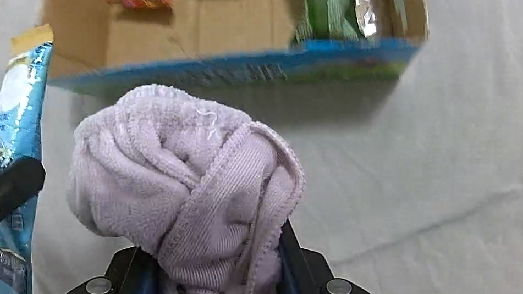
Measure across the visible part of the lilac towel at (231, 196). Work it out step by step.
Physical size ≈ 4.6 cm
Opposite edges: (151, 254), (292, 152)
Apparent size = √((292 − 151)² + (254 − 152)²) = 174 px
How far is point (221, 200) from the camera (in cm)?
8.0
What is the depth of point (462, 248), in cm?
24.5
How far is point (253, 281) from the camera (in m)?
0.081
